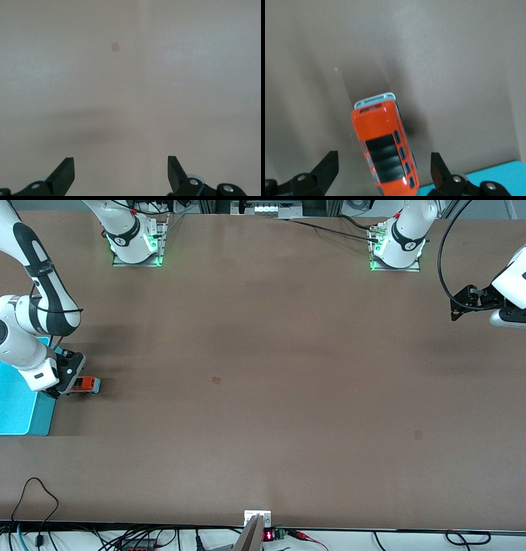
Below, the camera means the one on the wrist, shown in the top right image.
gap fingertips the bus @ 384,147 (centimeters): 1.6
